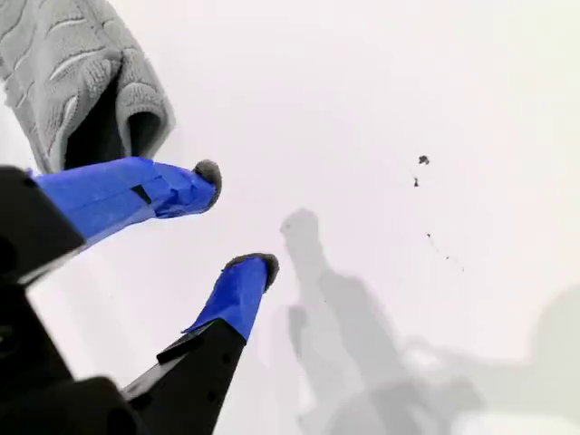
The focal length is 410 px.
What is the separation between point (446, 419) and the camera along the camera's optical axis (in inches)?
5.71

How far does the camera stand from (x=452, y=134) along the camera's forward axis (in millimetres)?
143

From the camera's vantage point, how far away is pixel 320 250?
0.171m

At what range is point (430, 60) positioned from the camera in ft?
0.477

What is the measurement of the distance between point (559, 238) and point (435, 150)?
4.8 cm

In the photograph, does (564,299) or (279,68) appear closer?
(564,299)

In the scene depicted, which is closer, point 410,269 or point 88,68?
point 410,269

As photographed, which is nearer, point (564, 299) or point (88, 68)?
point (564, 299)

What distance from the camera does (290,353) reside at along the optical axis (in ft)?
0.592

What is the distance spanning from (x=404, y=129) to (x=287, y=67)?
0.060m

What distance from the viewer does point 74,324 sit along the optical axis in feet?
0.926

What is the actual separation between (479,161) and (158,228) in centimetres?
16.6

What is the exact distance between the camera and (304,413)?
0.581 feet

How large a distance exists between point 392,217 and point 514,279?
4.5 centimetres

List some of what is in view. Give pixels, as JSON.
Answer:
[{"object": "towel", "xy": [82, 73]}]

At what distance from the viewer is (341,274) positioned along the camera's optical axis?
166mm

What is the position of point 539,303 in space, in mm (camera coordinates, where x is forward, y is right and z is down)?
(130, 78, 27)

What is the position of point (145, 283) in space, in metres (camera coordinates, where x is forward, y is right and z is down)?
(0.236, -0.085, 0.038)
